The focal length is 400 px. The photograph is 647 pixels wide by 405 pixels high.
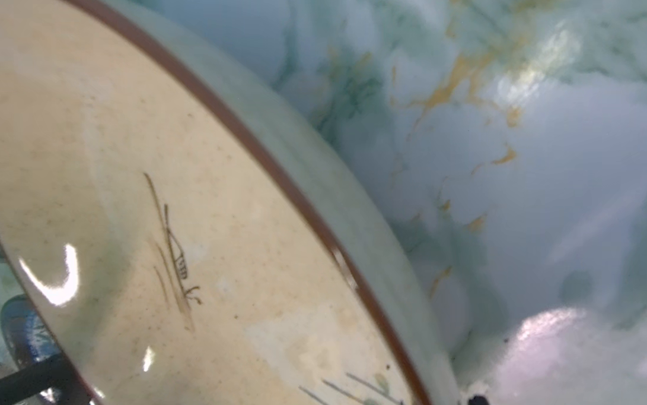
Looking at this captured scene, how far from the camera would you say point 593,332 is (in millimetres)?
83

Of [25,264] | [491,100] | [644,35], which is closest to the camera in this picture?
[644,35]

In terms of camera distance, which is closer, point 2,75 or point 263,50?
point 263,50

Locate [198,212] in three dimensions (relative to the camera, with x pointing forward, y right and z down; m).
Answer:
(0.133, -0.034, 0.003)

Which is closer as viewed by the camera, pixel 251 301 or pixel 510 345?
pixel 510 345

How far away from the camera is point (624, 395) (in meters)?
0.085

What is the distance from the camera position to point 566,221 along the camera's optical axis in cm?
7.7

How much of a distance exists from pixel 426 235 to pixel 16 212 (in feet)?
0.430

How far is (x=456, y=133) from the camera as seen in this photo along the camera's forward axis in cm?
8.5

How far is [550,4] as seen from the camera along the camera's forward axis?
63 millimetres

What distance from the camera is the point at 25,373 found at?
18.9 centimetres

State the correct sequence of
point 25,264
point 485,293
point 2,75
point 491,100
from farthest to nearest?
point 25,264
point 2,75
point 485,293
point 491,100

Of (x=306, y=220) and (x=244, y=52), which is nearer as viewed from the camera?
(x=306, y=220)

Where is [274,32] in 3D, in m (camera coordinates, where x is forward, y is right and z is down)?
(0.105, -0.010, -0.039)

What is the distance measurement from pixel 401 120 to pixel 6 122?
0.114m

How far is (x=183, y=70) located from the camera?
74 mm

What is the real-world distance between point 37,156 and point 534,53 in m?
0.145

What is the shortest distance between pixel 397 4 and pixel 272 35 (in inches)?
1.40

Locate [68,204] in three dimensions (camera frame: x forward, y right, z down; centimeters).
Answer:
(15.9, -7.7, 0.0)

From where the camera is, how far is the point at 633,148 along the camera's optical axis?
2.48 inches

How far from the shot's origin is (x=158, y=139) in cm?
13.0
